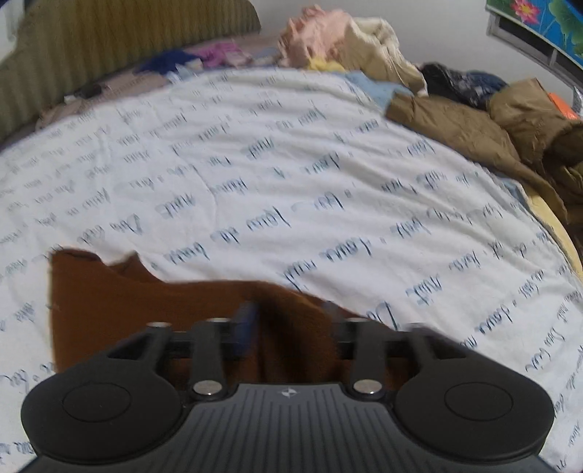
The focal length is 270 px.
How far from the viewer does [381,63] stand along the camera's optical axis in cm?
60.7

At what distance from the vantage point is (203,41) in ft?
4.127

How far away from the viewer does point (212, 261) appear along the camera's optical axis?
22.2cm

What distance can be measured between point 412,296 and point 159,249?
0.732 feet

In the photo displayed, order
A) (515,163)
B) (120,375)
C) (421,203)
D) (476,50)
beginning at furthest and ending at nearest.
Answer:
(476,50), (515,163), (421,203), (120,375)

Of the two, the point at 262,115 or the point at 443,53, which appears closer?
the point at 262,115

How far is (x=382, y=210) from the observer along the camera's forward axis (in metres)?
0.261

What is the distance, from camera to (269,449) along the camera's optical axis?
4.1 cm

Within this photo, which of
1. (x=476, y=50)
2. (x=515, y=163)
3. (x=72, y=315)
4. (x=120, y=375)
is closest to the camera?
(x=120, y=375)

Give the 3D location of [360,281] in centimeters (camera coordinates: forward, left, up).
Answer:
(21.2, -5.9, -3.1)

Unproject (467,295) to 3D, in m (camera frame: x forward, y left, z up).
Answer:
(0.203, -0.162, -0.048)

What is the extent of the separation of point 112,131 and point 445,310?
0.520 metres

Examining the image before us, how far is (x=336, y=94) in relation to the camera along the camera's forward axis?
0.437m

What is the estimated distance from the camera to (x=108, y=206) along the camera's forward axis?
0.847ft

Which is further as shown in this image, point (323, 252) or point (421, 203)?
point (421, 203)

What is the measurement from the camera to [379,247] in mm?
235

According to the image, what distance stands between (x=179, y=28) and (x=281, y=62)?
0.841 m

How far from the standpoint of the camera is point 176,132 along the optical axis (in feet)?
1.178

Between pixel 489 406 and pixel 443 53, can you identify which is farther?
pixel 443 53

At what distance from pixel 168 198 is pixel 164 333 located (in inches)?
8.55

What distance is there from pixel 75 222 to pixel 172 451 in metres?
0.301

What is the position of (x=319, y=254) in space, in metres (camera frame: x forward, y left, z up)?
(0.229, -0.026, -0.010)

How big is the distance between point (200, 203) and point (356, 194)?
160mm
